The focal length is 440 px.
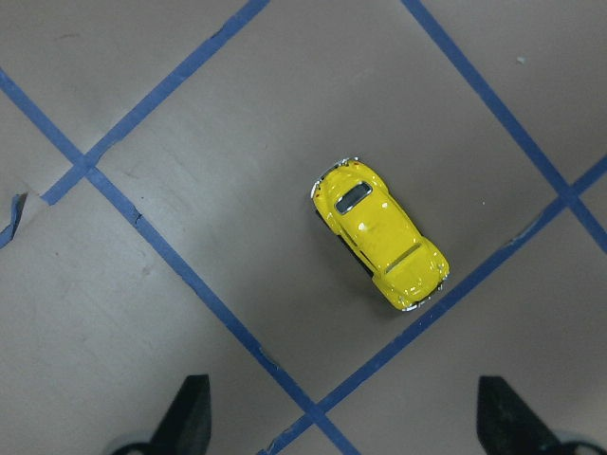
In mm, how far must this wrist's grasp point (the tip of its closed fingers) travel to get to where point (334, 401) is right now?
178

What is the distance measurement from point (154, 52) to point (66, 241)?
0.144 metres

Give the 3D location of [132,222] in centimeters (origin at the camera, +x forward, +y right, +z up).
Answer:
(30.8, -12.2, 0.5)

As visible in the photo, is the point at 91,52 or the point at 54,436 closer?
the point at 91,52

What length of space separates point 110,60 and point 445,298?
11.23 inches

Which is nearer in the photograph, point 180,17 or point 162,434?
point 162,434

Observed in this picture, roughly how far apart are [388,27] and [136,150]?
191 millimetres

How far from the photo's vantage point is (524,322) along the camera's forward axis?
0.320 m

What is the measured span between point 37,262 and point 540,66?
1.231 feet

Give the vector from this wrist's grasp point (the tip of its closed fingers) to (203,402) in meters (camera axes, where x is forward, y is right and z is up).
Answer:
(-0.022, -0.045, 0.003)

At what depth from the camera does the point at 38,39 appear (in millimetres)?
294

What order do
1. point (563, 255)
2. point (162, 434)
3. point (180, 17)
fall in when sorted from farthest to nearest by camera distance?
point (563, 255) → point (180, 17) → point (162, 434)

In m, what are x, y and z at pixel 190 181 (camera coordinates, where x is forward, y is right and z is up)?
(0.306, -0.081, 0.033)

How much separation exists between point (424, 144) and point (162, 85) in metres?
0.184

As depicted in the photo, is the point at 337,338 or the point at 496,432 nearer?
the point at 496,432

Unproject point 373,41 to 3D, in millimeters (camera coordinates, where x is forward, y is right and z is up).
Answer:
(298, 45, 127)

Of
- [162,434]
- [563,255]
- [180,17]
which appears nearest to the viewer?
[162,434]

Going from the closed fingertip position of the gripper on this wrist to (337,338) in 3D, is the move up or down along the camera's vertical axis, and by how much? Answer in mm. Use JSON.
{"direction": "down", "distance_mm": 22}

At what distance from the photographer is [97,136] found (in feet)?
0.989

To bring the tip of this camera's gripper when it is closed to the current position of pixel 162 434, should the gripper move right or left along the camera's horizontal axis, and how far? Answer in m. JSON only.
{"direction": "left", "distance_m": 0.049}

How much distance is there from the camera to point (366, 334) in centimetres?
31.9

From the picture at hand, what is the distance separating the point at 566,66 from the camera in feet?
0.989

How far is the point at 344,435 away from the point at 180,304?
15.5cm

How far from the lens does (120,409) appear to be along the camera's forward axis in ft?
1.055

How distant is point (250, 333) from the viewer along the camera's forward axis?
318 mm

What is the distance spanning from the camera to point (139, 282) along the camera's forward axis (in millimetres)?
312

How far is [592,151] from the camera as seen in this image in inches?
12.12
